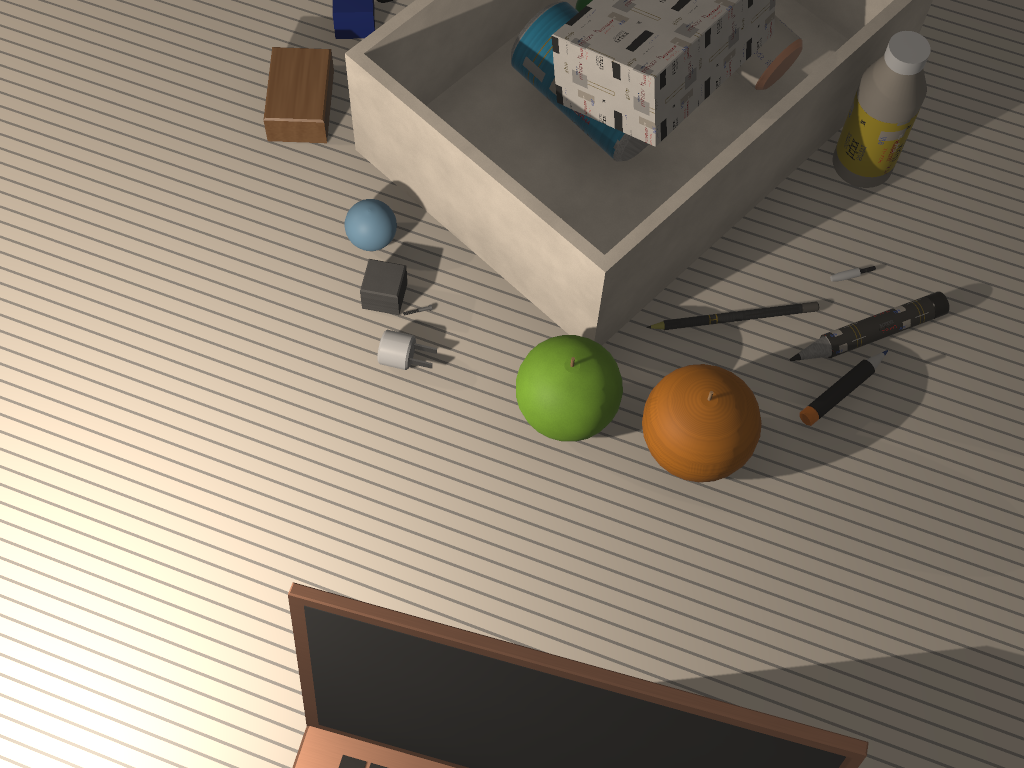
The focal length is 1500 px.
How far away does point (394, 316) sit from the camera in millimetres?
1137

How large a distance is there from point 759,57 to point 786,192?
10.9cm

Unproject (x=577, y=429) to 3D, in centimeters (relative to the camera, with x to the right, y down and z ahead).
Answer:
(4.6, 3.2, 105.0)

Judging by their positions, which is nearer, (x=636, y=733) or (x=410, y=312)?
(x=636, y=733)

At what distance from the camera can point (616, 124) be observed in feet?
3.654

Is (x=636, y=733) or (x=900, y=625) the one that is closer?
(x=636, y=733)

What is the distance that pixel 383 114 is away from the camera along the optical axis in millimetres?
1118

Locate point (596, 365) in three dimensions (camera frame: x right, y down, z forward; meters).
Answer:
(0.059, -0.013, 1.046)

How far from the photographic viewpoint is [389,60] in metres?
1.131

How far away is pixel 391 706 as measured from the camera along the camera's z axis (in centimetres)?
91.6

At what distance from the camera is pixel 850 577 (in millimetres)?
1053

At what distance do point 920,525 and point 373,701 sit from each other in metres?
0.417

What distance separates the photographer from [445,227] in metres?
1.173

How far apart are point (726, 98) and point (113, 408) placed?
1.795 feet

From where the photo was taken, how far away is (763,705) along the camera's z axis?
101.1cm

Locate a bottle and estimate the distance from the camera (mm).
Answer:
(883, 112), 1116 mm

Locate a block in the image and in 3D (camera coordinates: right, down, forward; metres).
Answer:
(383, 286), at (-0.095, -0.072, 1.115)

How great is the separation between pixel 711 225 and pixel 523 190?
168 mm

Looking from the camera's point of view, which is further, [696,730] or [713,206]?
[713,206]
